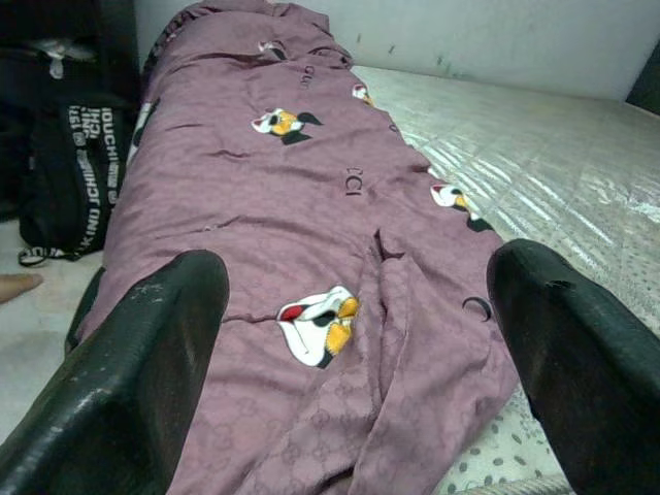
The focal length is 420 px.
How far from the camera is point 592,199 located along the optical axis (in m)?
0.757

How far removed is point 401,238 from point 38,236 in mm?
892

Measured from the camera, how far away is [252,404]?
0.896 feet

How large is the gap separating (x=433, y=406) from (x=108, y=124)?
0.981m

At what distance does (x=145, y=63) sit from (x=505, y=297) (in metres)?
1.405

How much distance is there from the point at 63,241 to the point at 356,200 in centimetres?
75.9

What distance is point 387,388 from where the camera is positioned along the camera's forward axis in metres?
0.250

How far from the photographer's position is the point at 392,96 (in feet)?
3.672

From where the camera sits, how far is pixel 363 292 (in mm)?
344

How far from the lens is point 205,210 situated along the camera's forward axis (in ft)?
1.528

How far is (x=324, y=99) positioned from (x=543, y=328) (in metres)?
0.874

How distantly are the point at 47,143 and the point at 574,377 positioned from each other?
1125 mm

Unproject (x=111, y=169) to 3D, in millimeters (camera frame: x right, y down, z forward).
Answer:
(-515, -181, 972)

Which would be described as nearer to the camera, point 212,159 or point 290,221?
point 290,221

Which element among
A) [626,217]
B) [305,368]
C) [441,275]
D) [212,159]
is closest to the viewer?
[305,368]

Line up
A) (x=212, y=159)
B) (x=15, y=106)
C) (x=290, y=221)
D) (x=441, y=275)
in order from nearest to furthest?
(x=441, y=275) → (x=290, y=221) → (x=212, y=159) → (x=15, y=106)

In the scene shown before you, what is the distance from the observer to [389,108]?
3.344ft

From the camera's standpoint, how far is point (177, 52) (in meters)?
0.953

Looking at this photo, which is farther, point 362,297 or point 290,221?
point 290,221

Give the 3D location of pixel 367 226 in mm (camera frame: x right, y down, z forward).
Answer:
(41, -25, 501)

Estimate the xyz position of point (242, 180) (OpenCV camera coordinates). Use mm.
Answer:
(-117, -86, 545)

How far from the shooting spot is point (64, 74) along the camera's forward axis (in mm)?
925

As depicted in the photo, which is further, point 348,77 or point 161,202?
point 348,77
